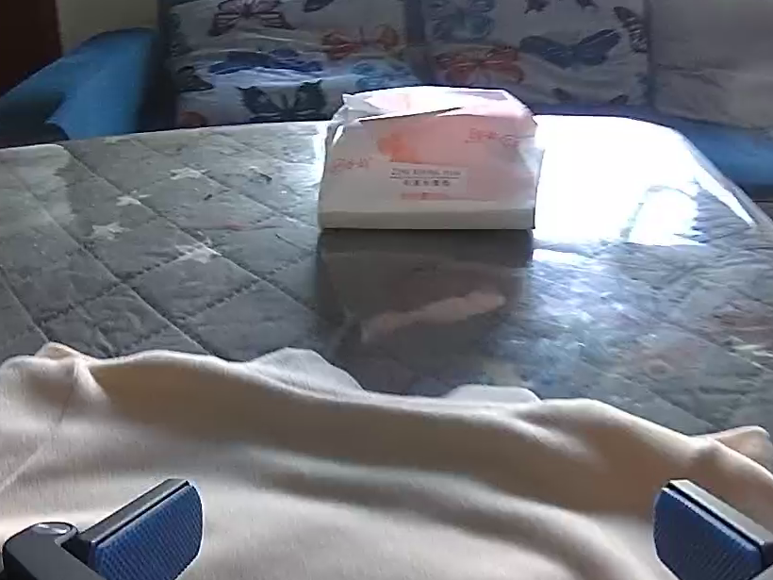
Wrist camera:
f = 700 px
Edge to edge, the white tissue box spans 115 millimetres.
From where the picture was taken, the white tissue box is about 369 millimetres away.
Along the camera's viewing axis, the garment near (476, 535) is 189 millimetres out.
